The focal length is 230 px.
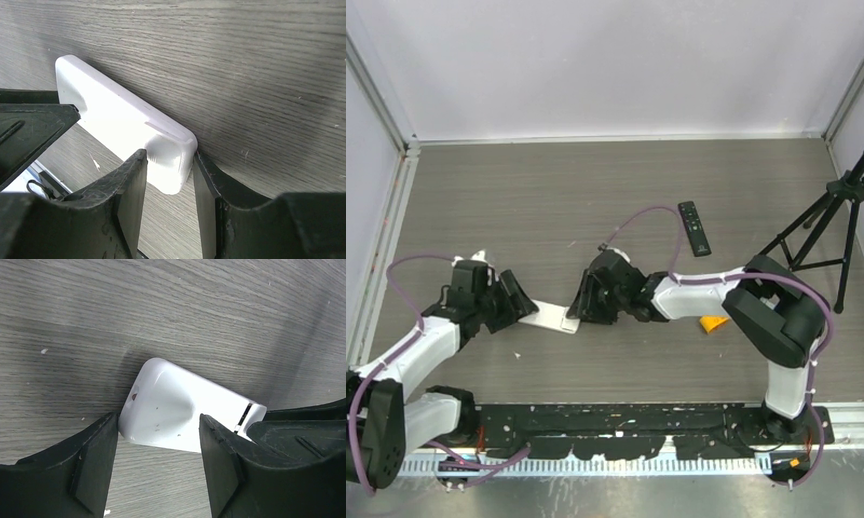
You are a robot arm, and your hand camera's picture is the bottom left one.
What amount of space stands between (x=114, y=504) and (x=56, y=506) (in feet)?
0.420

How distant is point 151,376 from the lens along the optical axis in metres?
0.134

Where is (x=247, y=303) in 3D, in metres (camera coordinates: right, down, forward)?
(0.056, -0.065, 0.180)

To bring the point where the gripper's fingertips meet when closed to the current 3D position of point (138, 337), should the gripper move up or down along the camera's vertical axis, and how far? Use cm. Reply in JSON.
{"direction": "up", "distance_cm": 4.9}

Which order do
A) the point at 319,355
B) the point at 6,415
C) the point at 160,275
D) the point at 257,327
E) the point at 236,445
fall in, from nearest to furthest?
the point at 236,445, the point at 6,415, the point at 160,275, the point at 257,327, the point at 319,355

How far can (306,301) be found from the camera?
8.66 inches

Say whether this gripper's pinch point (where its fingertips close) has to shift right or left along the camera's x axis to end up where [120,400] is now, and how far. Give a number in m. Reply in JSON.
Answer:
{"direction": "left", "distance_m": 0.023}

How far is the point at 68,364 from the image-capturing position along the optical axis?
12.4cm

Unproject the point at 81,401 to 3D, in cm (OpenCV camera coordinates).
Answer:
(-5.4, 0.8, 13.5)

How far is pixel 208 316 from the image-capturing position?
0.539 feet

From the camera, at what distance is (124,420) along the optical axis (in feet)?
0.457

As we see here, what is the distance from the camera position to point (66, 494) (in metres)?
0.068

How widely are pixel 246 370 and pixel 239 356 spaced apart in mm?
18

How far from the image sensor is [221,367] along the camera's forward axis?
0.618 feet

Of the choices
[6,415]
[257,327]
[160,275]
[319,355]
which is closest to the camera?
[6,415]

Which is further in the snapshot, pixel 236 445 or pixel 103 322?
pixel 103 322

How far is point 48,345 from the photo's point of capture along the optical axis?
116 mm

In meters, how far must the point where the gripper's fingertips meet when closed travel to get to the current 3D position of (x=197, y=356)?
0.055

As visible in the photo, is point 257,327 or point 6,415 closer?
point 6,415

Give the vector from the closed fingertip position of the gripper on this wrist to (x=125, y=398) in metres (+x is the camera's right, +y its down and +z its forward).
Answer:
(-0.020, -0.012, 0.001)

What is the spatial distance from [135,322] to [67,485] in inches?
3.80

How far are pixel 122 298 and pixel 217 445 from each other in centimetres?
9.3

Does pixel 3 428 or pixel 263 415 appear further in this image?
pixel 263 415

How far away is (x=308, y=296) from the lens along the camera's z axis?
0.218 m

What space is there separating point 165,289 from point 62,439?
109 mm

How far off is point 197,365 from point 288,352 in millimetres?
112

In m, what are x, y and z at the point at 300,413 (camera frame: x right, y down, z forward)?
(0.114, 0.023, 0.214)
